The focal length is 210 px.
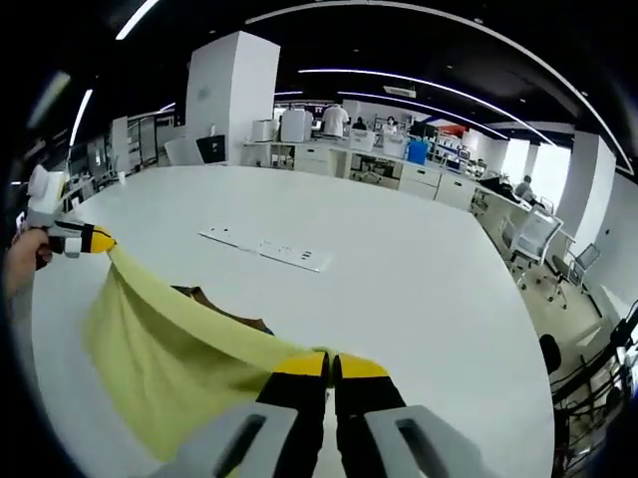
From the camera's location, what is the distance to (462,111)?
422.5cm

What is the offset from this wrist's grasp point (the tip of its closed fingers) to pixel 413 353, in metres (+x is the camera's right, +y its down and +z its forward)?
(0.093, 0.065, 0.098)

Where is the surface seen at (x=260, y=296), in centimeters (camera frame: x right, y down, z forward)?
(-9.6, 5.8, 28.2)

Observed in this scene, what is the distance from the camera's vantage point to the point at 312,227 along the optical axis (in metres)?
0.461

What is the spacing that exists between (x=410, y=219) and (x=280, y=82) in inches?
257.96

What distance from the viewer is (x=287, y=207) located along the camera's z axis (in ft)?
1.782

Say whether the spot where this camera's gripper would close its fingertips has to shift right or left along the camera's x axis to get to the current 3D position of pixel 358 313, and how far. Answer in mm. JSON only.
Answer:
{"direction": "right", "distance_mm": 29}

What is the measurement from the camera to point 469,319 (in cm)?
27.2

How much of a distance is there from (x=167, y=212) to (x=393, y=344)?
65.3 centimetres

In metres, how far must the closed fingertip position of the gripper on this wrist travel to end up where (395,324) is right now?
0.161

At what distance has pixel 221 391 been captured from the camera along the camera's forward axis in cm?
14.5

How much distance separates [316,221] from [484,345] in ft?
1.398

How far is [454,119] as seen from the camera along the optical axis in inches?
176.28

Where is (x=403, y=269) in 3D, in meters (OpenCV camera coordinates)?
(0.136, 0.025, 0.366)

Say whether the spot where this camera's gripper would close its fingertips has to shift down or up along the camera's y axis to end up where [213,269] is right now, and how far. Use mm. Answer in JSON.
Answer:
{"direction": "up", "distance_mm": 32}

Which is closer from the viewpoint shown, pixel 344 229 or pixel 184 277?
pixel 184 277

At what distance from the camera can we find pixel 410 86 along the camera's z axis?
409.5 centimetres

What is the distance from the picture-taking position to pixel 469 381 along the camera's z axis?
0.183 m

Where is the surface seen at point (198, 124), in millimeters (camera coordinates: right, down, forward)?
(-1782, -1798, 2061)

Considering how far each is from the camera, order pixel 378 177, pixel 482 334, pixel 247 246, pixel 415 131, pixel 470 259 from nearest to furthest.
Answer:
pixel 482 334 → pixel 247 246 → pixel 470 259 → pixel 378 177 → pixel 415 131

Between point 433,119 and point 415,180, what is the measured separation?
15.940 ft

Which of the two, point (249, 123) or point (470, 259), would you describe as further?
point (249, 123)

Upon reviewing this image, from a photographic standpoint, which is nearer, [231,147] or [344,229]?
[344,229]

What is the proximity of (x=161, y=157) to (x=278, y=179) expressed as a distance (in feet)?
19.286

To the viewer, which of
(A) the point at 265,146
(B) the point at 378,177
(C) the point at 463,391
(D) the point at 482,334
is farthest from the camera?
(B) the point at 378,177

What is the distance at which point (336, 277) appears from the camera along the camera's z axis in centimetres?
33.2

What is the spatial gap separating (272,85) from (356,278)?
3464mm
